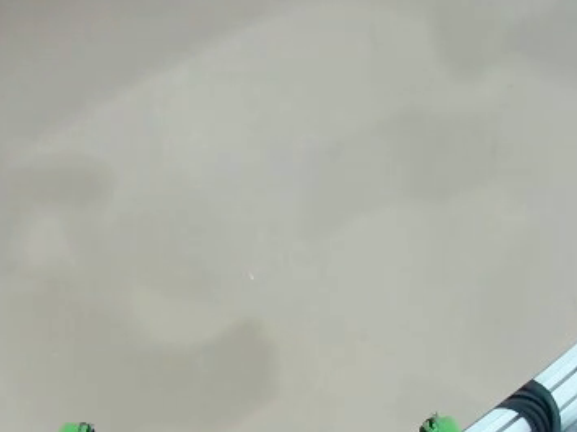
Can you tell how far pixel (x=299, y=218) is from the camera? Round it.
26 cm
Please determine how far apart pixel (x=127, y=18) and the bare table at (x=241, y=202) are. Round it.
9 cm
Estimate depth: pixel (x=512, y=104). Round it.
29 cm
